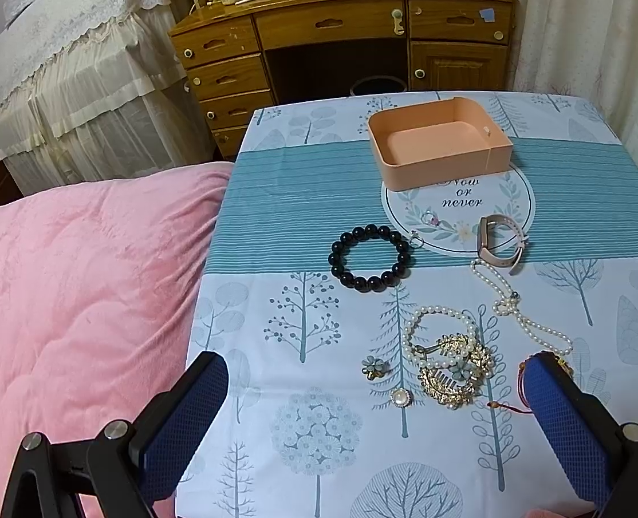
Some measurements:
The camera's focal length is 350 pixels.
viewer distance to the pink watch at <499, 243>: 14.7 inches.
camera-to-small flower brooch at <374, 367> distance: 12.8 inches.
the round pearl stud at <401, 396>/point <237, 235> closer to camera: The round pearl stud at <401, 396>.
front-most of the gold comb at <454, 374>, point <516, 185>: The gold comb at <454, 374>.
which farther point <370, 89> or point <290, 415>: Point <370, 89>.
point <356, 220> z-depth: 17.1 inches.
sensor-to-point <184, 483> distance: 11.9 inches.
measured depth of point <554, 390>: 3.1 inches.
